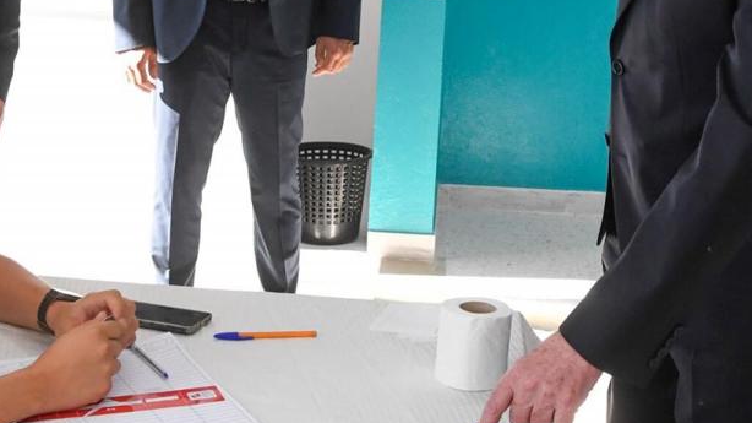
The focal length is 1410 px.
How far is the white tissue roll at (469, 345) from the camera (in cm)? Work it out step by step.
Edge pixels: (473, 298), (473, 392)
Physical span ≈ 11.7 cm
Span in pixels = 392 - 298 = 94 px
Depth = focal length · physical span / span in pixels = 1410 · 11.7 / 94 = 175.5 cm
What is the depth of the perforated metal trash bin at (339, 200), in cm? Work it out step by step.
Edge pixels: (334, 141), (334, 246)
Physical span ≈ 36.9 cm
Span in pixels = 246 - 141 = 105 px
Depth = focal length · physical span / span in pixels = 1410 · 36.9 / 105 = 495.5 cm
